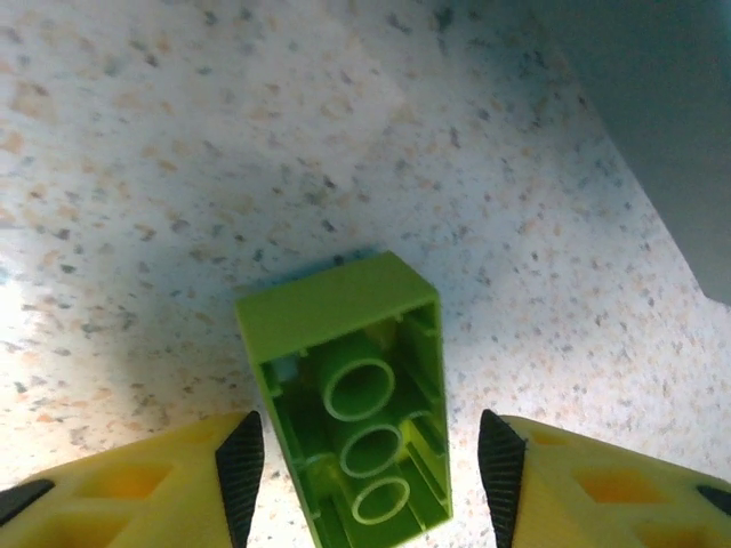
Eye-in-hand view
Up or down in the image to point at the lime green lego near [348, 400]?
Up.
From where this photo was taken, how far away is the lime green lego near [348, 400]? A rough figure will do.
8 cm.
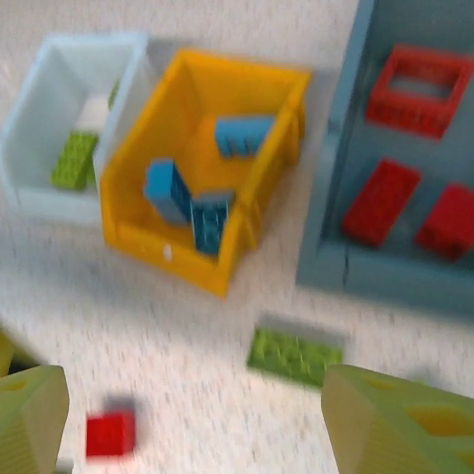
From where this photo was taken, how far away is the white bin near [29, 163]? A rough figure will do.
39 cm.
